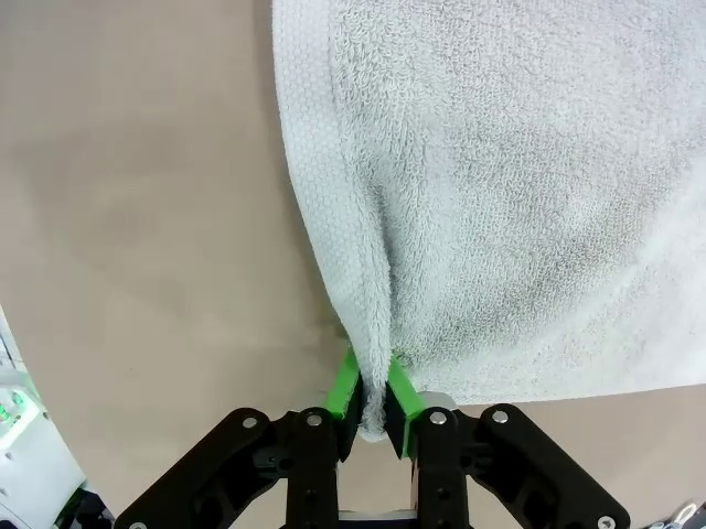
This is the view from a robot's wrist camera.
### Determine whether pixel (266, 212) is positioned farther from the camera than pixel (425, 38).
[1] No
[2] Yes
2

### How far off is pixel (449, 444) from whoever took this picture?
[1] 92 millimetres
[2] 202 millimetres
1

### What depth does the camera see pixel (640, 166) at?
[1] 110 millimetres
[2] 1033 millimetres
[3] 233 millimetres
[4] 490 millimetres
1

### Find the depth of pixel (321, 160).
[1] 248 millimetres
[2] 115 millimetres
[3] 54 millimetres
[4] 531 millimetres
2

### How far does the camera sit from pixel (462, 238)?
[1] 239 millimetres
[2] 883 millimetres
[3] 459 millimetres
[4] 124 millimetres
4

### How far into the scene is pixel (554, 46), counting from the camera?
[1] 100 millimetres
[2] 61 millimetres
1

